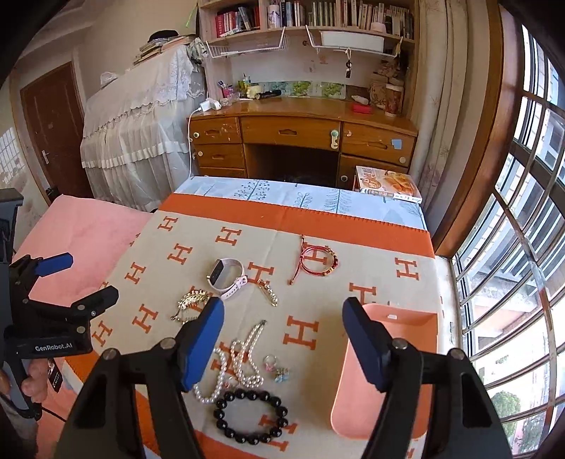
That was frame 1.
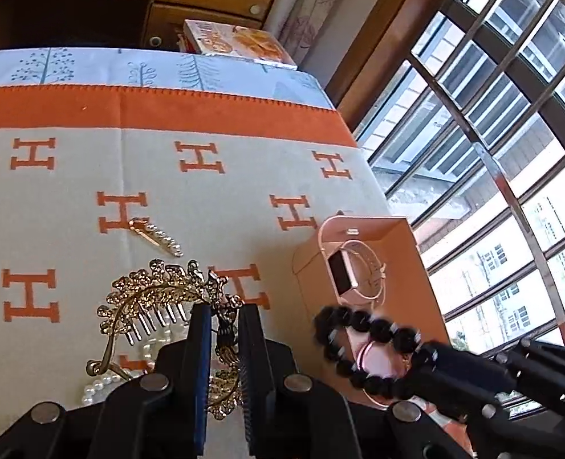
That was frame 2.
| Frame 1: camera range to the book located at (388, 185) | 69.8 centimeters |
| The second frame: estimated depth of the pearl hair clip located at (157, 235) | 28.5 centimeters |
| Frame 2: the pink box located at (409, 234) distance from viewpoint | 36.4 centimeters |
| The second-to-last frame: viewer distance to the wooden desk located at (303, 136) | 90.5 centimeters |
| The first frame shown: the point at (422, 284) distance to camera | 32.0 centimeters |
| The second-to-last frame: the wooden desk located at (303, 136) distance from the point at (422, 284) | 82.8 centimeters |
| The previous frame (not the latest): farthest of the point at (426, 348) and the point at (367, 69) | The point at (367, 69) |
